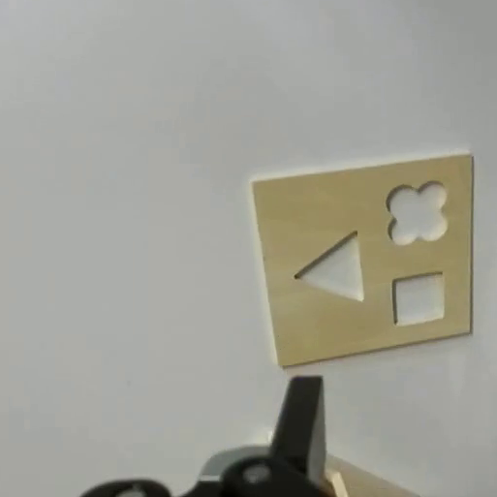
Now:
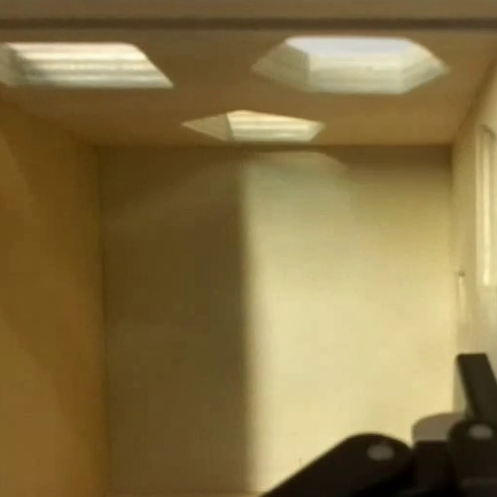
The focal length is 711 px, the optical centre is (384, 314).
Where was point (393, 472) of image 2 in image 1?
on the gripper
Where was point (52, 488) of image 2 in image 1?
out of view
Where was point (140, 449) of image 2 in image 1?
out of view
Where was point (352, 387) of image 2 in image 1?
out of view
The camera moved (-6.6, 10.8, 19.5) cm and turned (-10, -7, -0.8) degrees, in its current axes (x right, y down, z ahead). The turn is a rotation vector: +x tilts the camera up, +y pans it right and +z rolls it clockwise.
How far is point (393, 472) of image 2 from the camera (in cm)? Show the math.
Same point in image 1: it moves with the camera, so can't triangulate
Depth by eye ≈ 11.6 cm
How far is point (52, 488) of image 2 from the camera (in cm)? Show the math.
Same point in image 1: out of view, so can't triangulate
Depth by eye ≈ 20.8 cm
